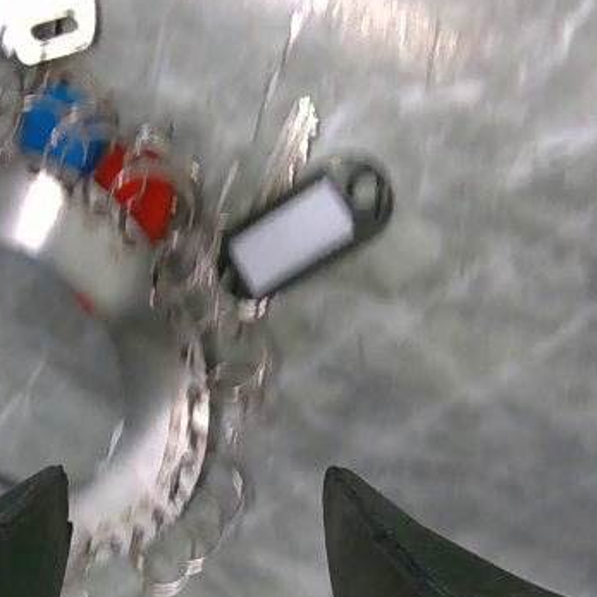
The gripper must shift which way to line up with the black-tagged key at <336, 209>, left or right? Answer: Right, I think.
How far must you still advance to be level with the red-tagged key at <153, 205>? Report lengths in cm. Answer: It's 7.4 centimetres.
Where is the red-tagged key at <153, 205> left-right relative to the gripper fingers, and how far? Report lengths in cm. Answer: I'd say 1.2 centimetres left.
How far in front of the end effector tip, along its axis, is the black-tagged key at <336, 209>? Report lengths in cm. Answer: Around 6.0 centimetres forward.
